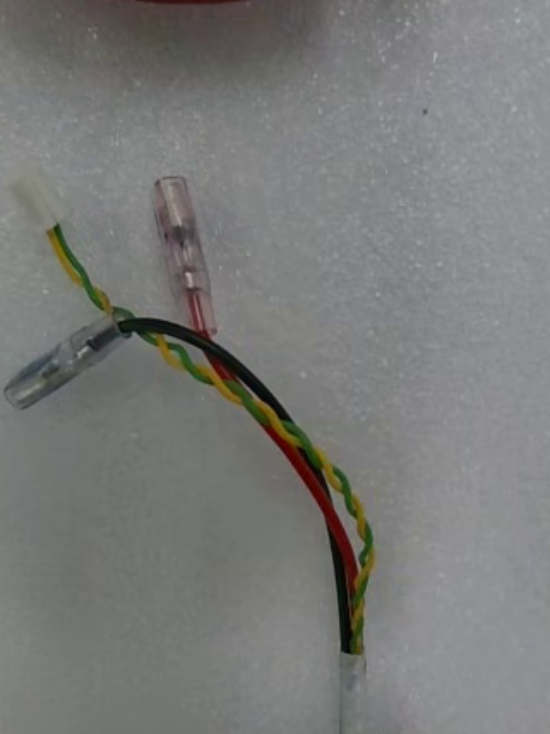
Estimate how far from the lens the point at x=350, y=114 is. Approximately 4.1 in.
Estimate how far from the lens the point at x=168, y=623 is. Approximately 4.7 in.
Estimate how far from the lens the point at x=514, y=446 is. Approximately 4.5 in.
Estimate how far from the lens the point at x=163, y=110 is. Approximately 4.1 in.
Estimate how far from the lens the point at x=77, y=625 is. Approximately 4.6 in.
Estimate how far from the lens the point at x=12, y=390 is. Approximately 4.3 in.
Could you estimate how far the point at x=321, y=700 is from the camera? Around 4.8 in.
